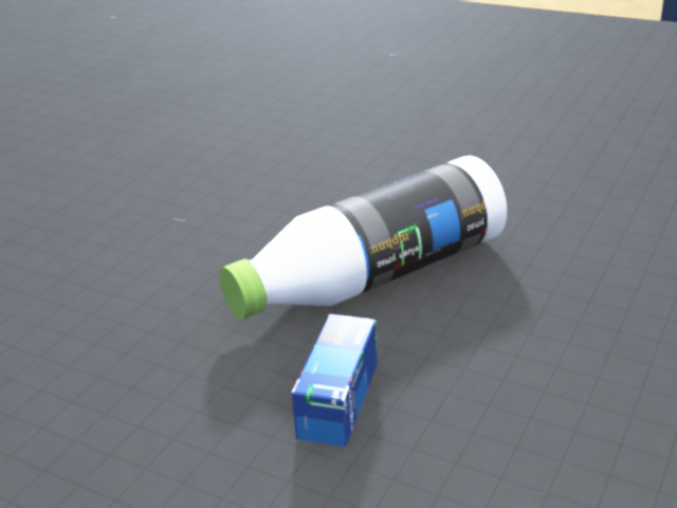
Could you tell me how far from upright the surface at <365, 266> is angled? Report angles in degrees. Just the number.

8

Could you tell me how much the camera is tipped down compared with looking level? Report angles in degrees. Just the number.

32

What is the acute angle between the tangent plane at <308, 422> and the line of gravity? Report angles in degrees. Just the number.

0

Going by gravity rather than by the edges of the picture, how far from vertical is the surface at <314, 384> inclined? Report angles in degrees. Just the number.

90

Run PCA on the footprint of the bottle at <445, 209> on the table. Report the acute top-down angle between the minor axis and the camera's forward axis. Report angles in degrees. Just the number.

33

